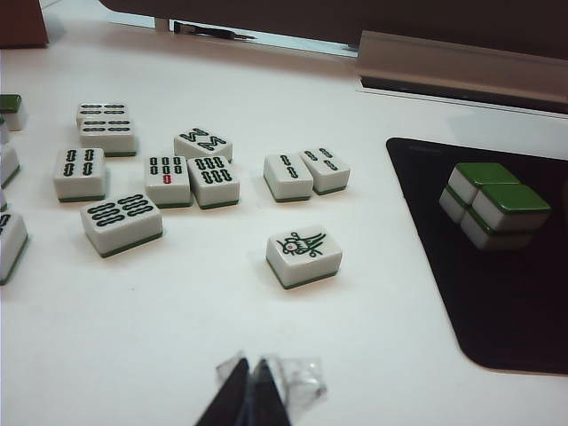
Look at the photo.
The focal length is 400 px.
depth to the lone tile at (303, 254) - 26.5 cm.
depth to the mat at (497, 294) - 28.9 cm.
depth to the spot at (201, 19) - 65.3 cm.
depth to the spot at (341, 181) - 36.3 cm.
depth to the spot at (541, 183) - 42.9 cm.
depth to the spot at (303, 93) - 54.1 cm.
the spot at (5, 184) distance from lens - 31.3 cm.
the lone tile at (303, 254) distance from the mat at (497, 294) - 14.4 cm.
